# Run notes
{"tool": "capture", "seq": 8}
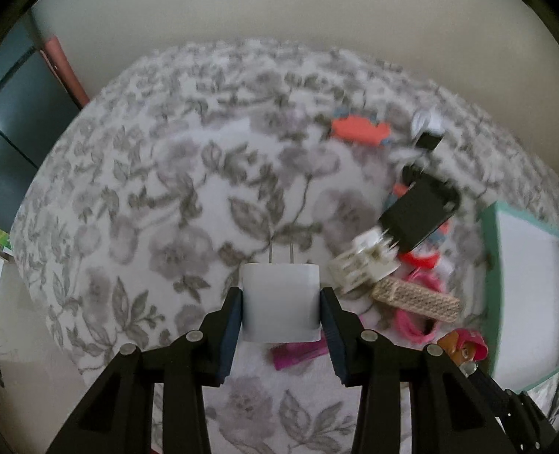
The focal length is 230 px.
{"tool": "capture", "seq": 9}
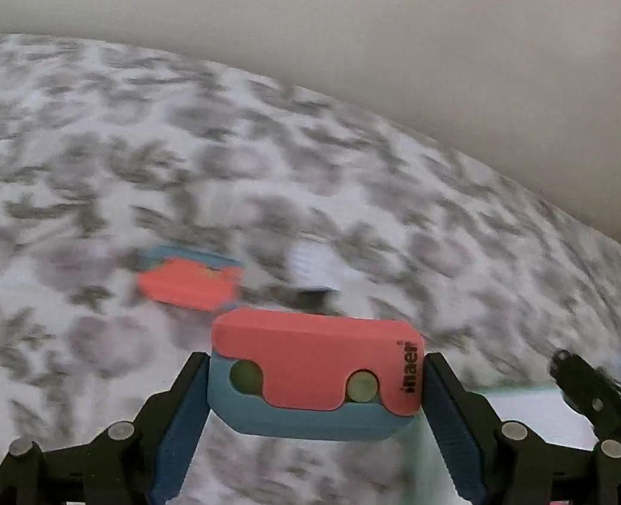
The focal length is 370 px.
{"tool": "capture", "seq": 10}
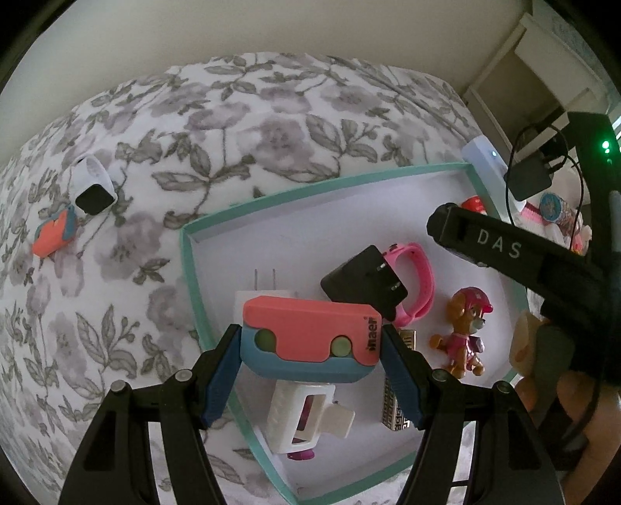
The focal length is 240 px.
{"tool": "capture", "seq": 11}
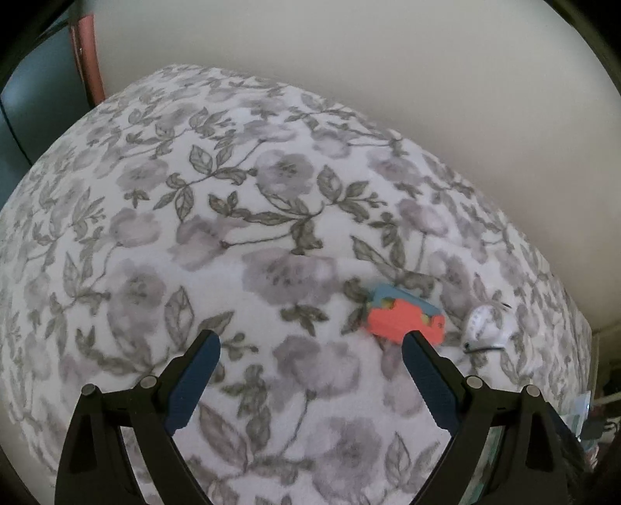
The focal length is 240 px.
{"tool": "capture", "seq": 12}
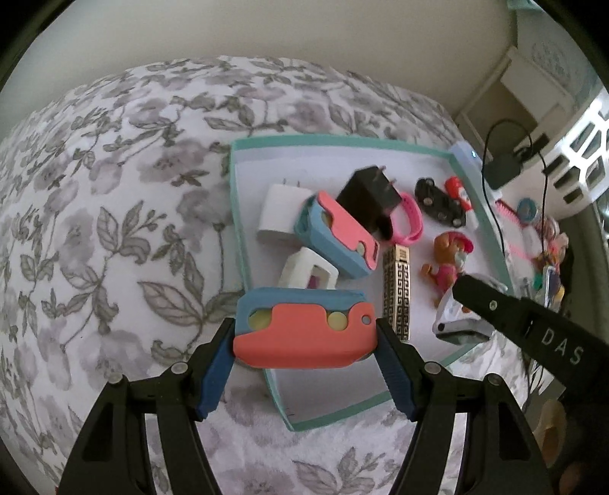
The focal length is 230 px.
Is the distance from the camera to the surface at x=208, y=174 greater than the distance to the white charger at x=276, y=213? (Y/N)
Y.
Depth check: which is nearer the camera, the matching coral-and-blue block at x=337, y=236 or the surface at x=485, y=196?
matching coral-and-blue block at x=337, y=236
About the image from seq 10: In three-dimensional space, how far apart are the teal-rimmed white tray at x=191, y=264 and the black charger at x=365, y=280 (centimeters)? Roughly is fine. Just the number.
11
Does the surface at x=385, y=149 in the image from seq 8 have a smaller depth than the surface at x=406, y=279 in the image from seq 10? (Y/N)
N.
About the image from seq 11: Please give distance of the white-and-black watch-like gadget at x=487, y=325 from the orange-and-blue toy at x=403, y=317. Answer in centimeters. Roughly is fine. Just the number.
8
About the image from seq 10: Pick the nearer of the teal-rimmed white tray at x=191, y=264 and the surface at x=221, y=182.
teal-rimmed white tray at x=191, y=264
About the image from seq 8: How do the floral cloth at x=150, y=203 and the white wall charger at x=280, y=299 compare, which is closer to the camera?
white wall charger
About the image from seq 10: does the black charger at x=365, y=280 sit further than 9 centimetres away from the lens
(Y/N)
Y.
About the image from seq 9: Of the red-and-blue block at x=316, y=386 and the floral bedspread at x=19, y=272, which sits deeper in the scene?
floral bedspread
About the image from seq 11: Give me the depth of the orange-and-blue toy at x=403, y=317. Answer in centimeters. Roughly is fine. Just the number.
17
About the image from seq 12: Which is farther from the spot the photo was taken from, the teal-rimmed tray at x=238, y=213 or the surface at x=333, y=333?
teal-rimmed tray at x=238, y=213
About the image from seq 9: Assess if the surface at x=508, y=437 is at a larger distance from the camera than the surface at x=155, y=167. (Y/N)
N.
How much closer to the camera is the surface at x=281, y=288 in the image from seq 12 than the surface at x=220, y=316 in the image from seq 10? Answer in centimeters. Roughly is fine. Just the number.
5
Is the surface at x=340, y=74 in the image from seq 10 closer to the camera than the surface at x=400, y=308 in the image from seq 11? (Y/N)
N.
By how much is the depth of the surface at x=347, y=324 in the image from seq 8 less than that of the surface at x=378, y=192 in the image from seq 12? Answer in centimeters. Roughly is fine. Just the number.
7
